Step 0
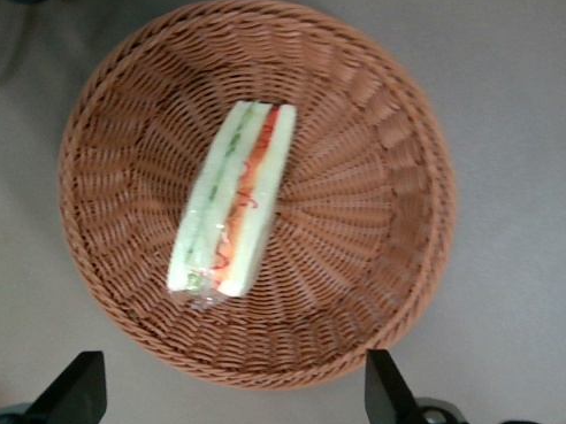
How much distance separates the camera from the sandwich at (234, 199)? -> 29.0 cm
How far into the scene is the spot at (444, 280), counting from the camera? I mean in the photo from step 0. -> 37.4 cm
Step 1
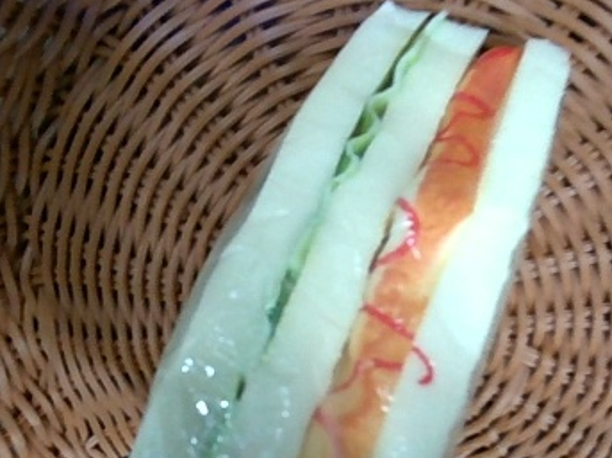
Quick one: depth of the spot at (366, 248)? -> 12.7 cm
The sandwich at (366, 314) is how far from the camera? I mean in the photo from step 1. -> 12.2 cm
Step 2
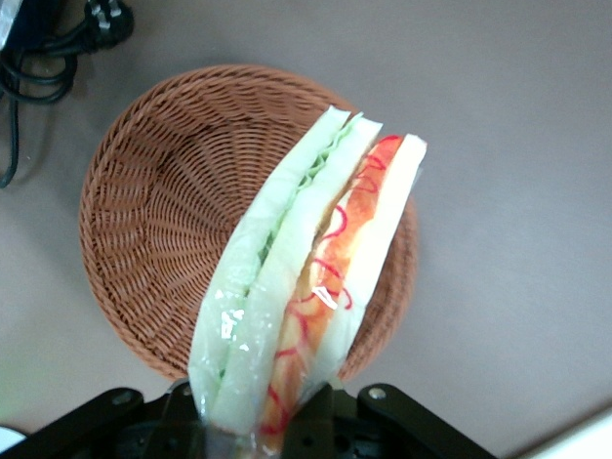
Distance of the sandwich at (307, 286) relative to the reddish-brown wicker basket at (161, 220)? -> 29.4 cm
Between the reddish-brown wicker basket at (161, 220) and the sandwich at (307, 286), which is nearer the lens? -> the sandwich
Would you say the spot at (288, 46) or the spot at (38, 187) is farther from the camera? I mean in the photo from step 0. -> the spot at (38, 187)
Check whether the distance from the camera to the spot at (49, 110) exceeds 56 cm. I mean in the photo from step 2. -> nope
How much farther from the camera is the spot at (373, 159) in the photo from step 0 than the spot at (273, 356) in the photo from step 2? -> 24.4 cm
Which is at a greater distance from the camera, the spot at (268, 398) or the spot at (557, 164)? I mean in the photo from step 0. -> the spot at (268, 398)
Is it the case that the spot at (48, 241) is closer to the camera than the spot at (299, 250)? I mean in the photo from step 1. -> nope
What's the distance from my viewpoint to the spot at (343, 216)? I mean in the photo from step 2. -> 12.3 cm
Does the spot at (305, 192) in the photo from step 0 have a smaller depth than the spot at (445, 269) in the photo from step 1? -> nope
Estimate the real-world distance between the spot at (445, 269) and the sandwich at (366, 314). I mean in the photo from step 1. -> 1.7 cm
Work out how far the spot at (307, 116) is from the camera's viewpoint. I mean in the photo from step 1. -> 14.6 cm
